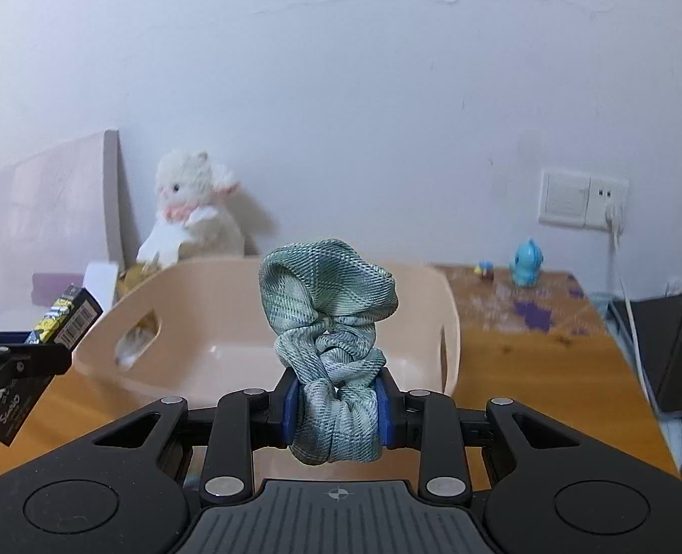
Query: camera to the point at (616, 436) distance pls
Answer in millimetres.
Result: 264
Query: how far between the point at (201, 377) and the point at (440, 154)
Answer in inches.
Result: 18
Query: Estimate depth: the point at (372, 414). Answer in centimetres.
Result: 12
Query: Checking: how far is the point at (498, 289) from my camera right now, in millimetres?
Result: 537
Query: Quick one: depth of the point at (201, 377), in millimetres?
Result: 394
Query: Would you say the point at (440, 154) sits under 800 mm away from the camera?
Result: Yes
